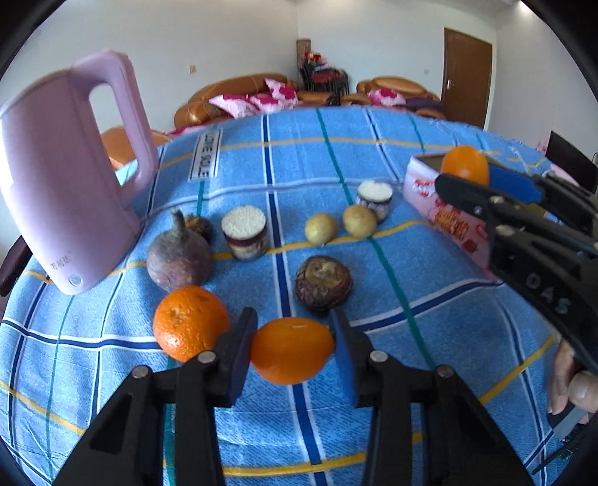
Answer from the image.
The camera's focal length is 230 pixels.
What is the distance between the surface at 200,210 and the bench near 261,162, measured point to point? 9.1 centimetres
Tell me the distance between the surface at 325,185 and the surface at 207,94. 238.1 centimetres
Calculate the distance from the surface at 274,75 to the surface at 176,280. 347.3 centimetres
